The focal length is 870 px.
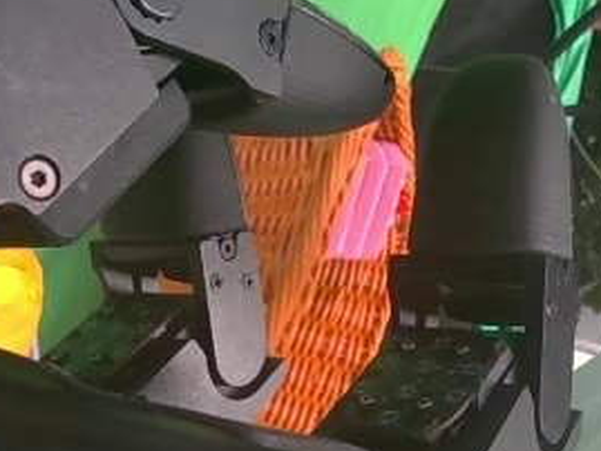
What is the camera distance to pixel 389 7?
71.2 centimetres

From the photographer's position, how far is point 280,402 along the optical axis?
506 mm

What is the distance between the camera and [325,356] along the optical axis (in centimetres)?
52.4

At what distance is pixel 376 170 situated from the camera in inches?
19.22

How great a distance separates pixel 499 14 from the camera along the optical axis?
128.3 centimetres

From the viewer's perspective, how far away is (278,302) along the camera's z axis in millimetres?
361
